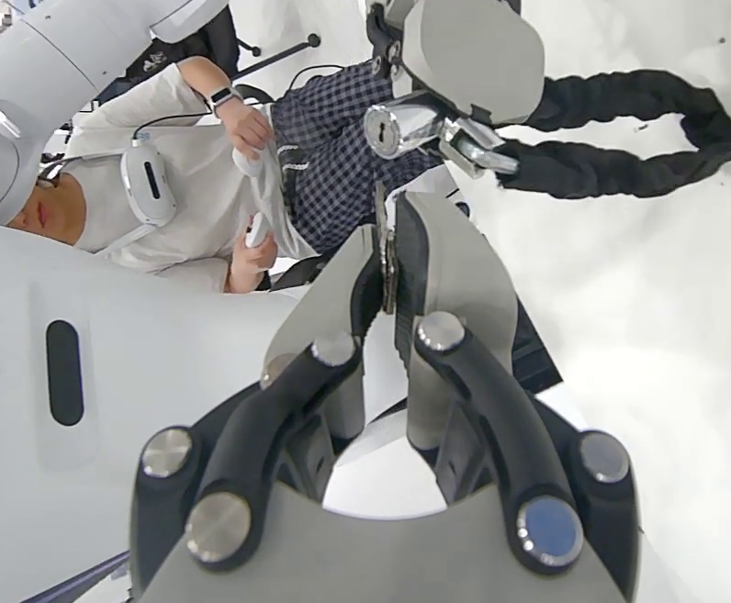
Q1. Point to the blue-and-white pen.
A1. The camera can't see the blue-and-white pen from here.

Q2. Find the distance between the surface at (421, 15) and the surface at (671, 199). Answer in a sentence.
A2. I'd say 31.0 centimetres.

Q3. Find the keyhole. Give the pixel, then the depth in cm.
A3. (383, 129), 14.1 centimetres

